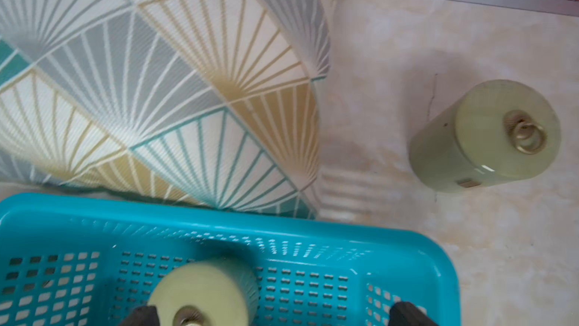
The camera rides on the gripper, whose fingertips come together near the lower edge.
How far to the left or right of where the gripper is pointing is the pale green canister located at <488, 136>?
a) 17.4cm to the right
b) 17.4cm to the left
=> a) 17.4cm to the right
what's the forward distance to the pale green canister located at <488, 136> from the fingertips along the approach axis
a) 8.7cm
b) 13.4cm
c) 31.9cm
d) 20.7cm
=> b) 13.4cm
